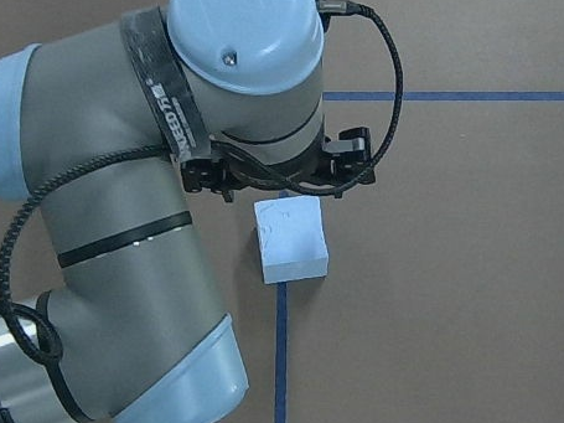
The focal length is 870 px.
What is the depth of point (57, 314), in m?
0.449
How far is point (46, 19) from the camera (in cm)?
93.1
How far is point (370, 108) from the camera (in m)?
0.892
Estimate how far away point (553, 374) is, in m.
0.796
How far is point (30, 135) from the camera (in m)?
0.440
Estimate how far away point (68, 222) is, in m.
0.445
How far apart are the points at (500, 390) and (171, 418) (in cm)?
43.5
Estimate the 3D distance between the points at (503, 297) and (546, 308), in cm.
4.1
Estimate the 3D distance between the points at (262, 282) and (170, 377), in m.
0.388
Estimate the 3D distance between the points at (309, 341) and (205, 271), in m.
0.361
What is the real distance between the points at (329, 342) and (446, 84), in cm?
29.8
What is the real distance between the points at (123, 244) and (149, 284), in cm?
2.4
